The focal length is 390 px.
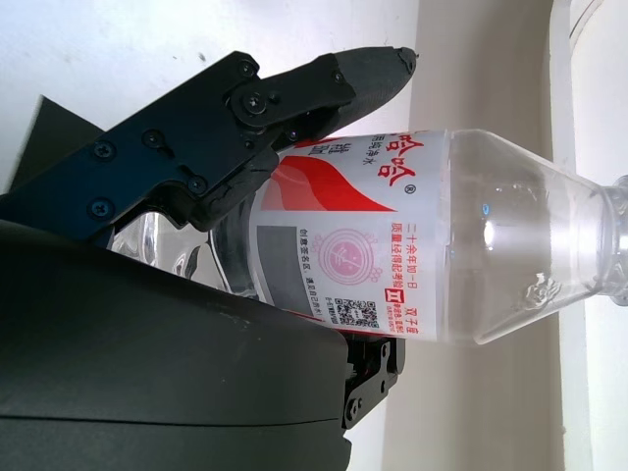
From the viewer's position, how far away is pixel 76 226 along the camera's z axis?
6.5cm
